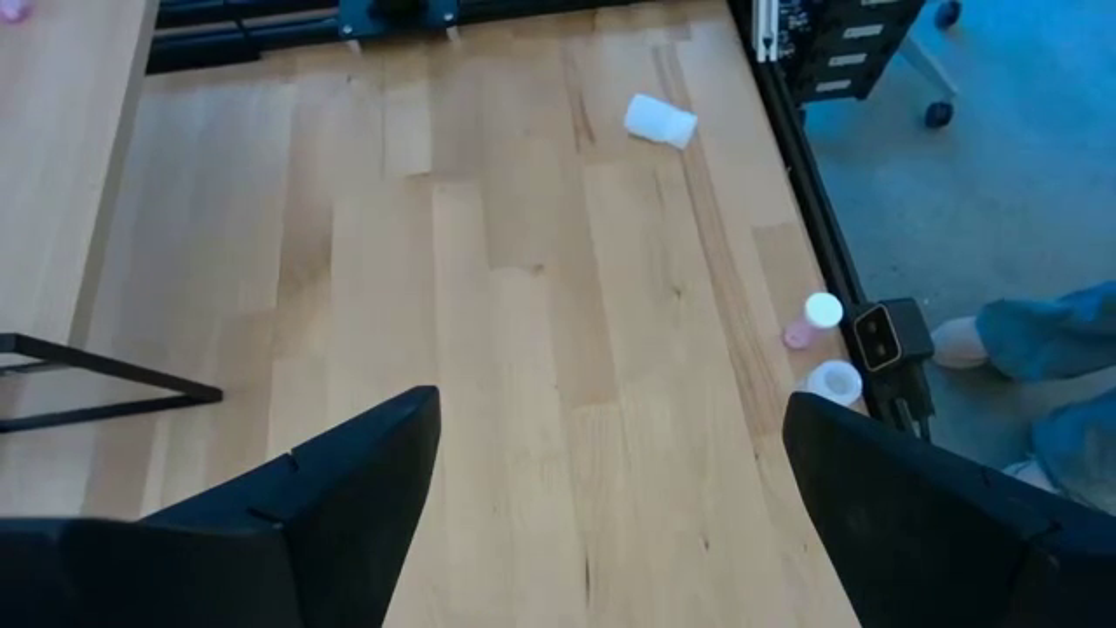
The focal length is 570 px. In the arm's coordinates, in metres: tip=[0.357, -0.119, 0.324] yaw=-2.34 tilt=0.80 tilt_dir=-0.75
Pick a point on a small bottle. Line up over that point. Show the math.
Small bottle: at (823, 311)
Spot straight below the gripper: (591, 545)
Gap right in the image: about 0.169 m
Gap up in the image: about 0.150 m
Image right, in the arm's axes = (cos(yaw), sin(yaw)) = (cos(-2.34), sin(-2.34)) = (-0.696, -0.718)
Image up, in the arm's axes = (-sin(yaw), cos(yaw)) = (0.718, -0.696)
Move = gap right * image right + gap up * image up = 0.169 * (-0.696, -0.718) + 0.150 * (0.718, -0.696) = (-0.010, -0.226) m
Target = tip + move = (0.357, -0.119) + (-0.010, -0.226) = (0.347, -0.345) m
Distance to move = sqrt((-0.010)^2 + (-0.226)^2) = 0.226 m
Lined up to begin with (within 0.02 m)? 0.226 >= 0.02, so no
